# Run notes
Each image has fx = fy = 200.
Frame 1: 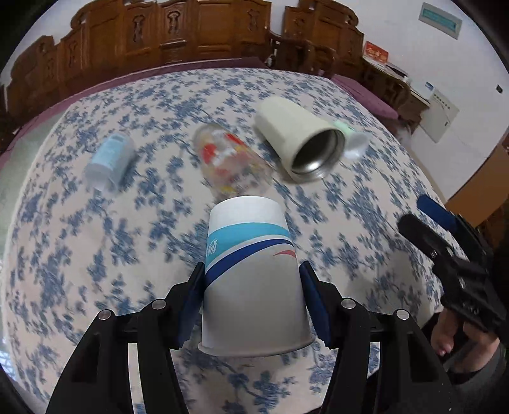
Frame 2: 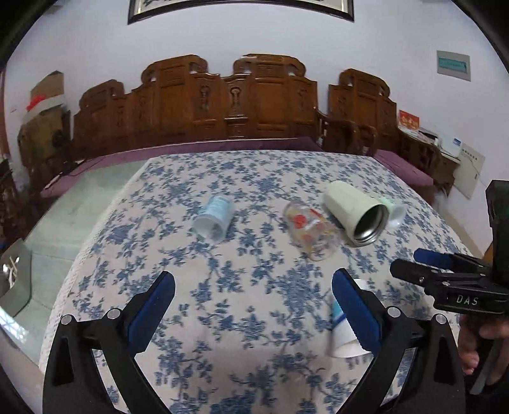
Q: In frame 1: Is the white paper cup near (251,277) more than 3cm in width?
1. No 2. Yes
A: 2
